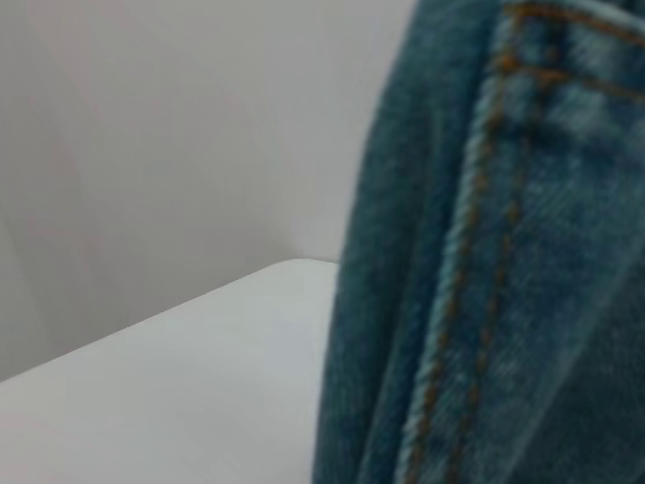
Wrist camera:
* **the surface at <349, 14> range from camera:** 57.3 centimeters
* **more distant of the surface at <194, 208> / the surface at <195, 317>:** the surface at <194, 208>
* **viewer distance to the surface at <262, 316>:** 60.2 centimeters
* **d(the surface at <349, 14>, the surface at <262, 316>):** 24.4 centimeters
